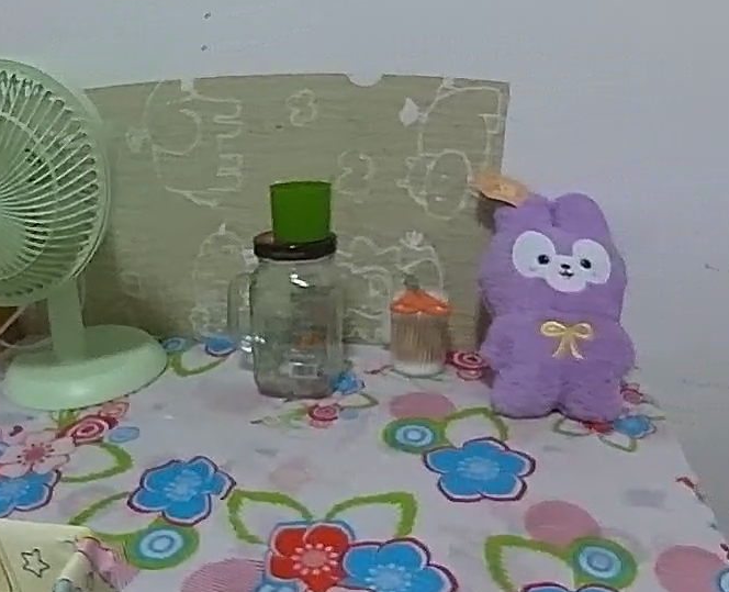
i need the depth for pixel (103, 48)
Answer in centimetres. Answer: 65.7 centimeters, roughly.
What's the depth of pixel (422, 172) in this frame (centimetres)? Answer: I'd say 67.0 centimeters.
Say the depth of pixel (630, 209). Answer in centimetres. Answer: It's about 65.4 centimeters away.
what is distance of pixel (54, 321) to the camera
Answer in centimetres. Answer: About 61.8 centimeters from the camera.
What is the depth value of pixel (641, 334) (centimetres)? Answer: Somewhere near 69.0 centimeters.
